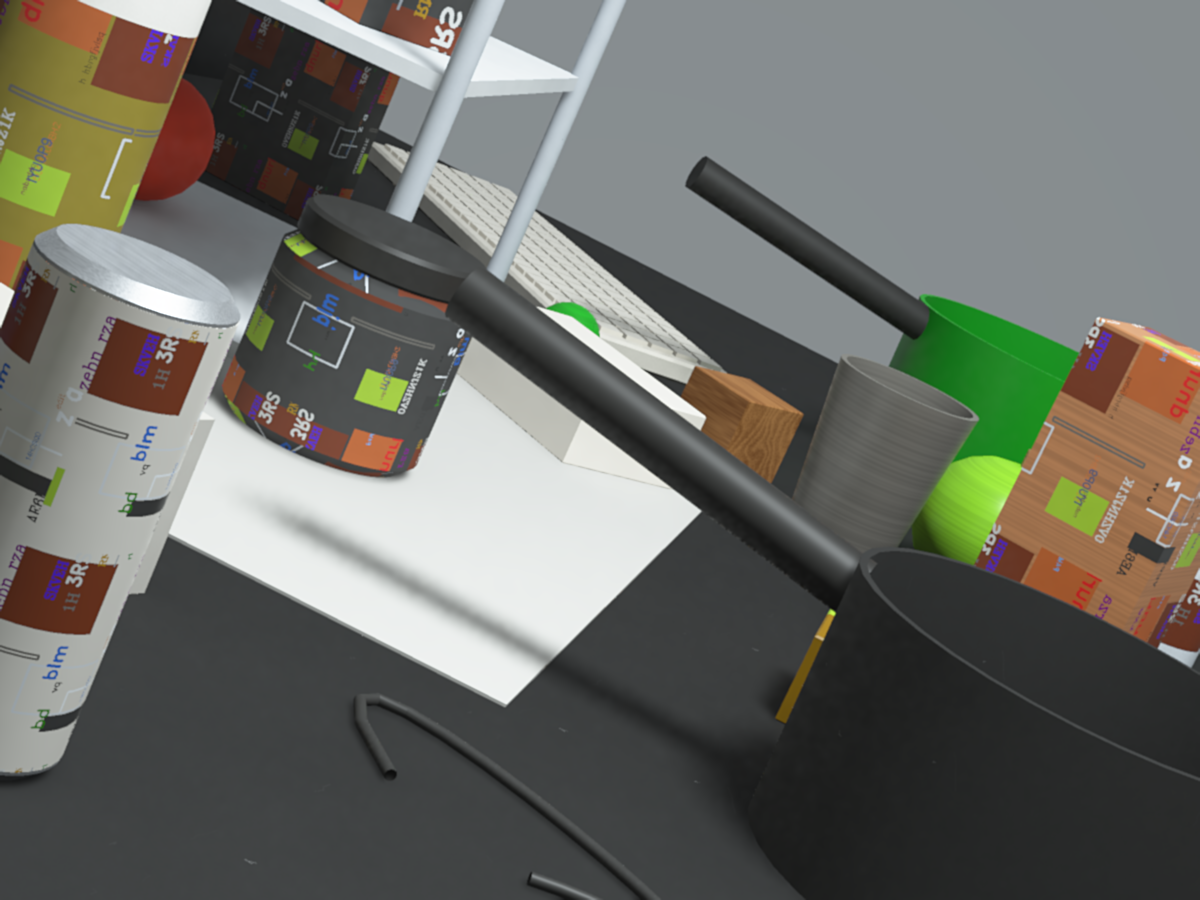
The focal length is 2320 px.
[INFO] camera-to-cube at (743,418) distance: 1.251 m
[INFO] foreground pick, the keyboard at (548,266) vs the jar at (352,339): The jar
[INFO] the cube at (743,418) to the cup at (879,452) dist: 0.141 m
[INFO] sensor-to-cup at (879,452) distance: 1.124 m
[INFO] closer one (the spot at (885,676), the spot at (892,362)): The spot at (885,676)
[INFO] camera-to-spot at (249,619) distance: 0.762 m
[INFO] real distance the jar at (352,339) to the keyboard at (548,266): 0.642 m
